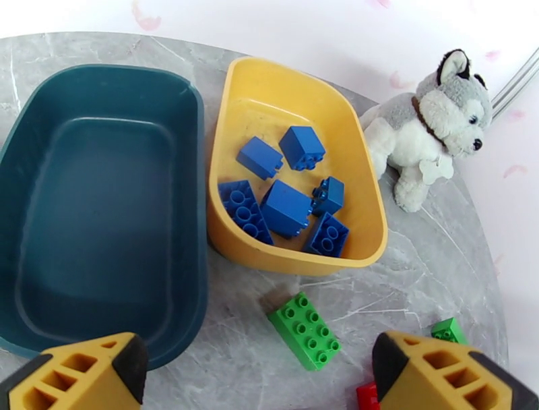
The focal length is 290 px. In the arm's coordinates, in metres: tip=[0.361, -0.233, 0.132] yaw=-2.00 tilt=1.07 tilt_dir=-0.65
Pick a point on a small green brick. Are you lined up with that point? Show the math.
Small green brick: pixel (296, 321)
Going straight down, the gripper lands at: (200, 356)
Error right in the image ≈ 0.072 m
Error up in the image ≈ 0.032 m
Image right, in the arm's axes = (cos(yaw), sin(yaw)) = (cos(-2.00), sin(-2.00)) = (-0.416, -0.909)
Image up, in the arm's axes = (-sin(yaw), cos(yaw)) = (0.909, -0.416)
Move = error right · image right + error up · image up = 0.072 · (-0.416, -0.909) + 0.032 · (0.909, -0.416) = (-0.001, -0.079) m
New position = tip + move = (0.361, -0.233) + (-0.001, -0.079) = (0.360, -0.312) m
Distance to move = √((-0.001)² + (-0.079)²) = 0.079 m
Lined up (within 0.02 m)? 0.079 ≥ 0.02, so no
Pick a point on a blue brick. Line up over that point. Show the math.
Blue brick: pixel (302, 148)
Going straight down, the gripper lands at: (200, 356)
Error right in the image ≈ 0.080 m
Error up in the image ≈ 0.204 m
Image right, in the arm's axes = (cos(yaw), sin(yaw)) = (cos(-2.00), sin(-2.00)) = (-0.416, -0.909)
Image up, in the arm's axes = (-sin(yaw), cos(yaw)) = (0.909, -0.416)
Move = error right · image right + error up · image up = 0.080 · (-0.416, -0.909) + 0.204 · (0.909, -0.416) = (0.152, -0.158) m
New position = tip + move = (0.361, -0.233) + (0.152, -0.158) = (0.513, -0.391) m
Distance to move = √(0.152² + (-0.158)²) = 0.219 m
Already lined up (within 0.02 m)? 0.219 ≥ 0.02, so no
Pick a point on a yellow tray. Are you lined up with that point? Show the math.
Yellow tray: pixel (268, 97)
Going straight down, the gripper lands at: (200, 356)
Error right in the image ≈ 0.049 m
Error up in the image ≈ 0.299 m
Image right, in the arm's axes = (cos(yaw), sin(yaw)) = (cos(-2.00), sin(-2.00)) = (-0.416, -0.909)
Image up, in the arm's axes = (-sin(yaw), cos(yaw)) = (0.909, -0.416)
Move = error right · image right + error up · image up = 0.049 · (-0.416, -0.909) + 0.299 · (0.909, -0.416) = (0.251, -0.169) m
New position = tip + move = (0.361, -0.233) + (0.251, -0.169) = (0.612, -0.402) m
Distance to move = √(0.251² + (-0.169)²) = 0.303 m
Lined up (within 0.02 m)? 0.303 ≥ 0.02, so no
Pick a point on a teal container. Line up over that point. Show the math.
Teal container: pixel (104, 181)
Going straight down, the gripper lands at: (200, 356)
Error right in the image ≈ -0.103 m
Error up in the image ≈ 0.132 m
Image right, in the arm's axes = (cos(yaw), sin(yaw)) = (cos(-2.00), sin(-2.00)) = (-0.416, -0.909)
Image up, in the arm's axes = (-sin(yaw), cos(yaw)) = (0.909, -0.416)
Move = error right · image right + error up · image up = -0.103 · (-0.416, -0.909) + 0.132 · (0.909, -0.416) = (0.163, 0.039) m
New position = tip + move = (0.361, -0.233) + (0.163, 0.039) = (0.524, -0.194) m
Distance to move = √(0.163² + 0.039²) = 0.168 m
Already lined up (within 0.02 m)? 0.168 ≥ 0.02, so no
